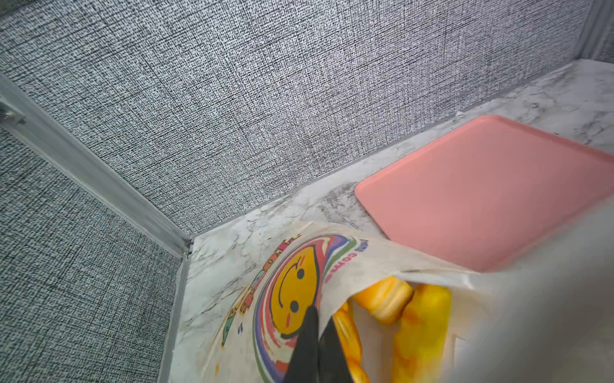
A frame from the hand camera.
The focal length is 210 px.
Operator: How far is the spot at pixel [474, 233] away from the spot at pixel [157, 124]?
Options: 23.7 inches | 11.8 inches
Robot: 23.7 inches
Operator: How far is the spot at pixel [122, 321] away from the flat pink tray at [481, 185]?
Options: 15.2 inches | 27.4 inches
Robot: 27.4 inches
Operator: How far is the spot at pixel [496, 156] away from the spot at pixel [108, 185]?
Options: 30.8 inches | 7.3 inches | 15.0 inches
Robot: 30.8 inches
